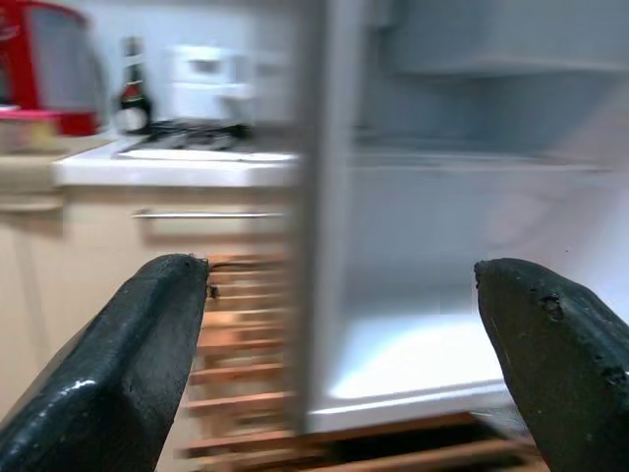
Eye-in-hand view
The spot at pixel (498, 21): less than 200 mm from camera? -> Nope
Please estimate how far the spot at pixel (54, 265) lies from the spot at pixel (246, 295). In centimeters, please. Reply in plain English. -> The estimated distance from the spot at pixel (246, 295) to the spot at pixel (54, 265) is 33.8 cm.
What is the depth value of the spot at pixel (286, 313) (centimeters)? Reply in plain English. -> In this image, the depth of the spot at pixel (286, 313) is roughly 33.1 cm.
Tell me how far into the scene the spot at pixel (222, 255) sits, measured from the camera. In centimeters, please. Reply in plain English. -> The range from the camera to the spot at pixel (222, 255) is 71.3 cm.
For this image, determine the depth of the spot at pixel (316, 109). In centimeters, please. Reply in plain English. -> From the viewpoint of this photo, the spot at pixel (316, 109) is 24.5 cm away.
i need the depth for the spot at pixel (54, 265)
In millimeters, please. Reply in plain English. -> The spot at pixel (54, 265) is at a depth of 655 mm.
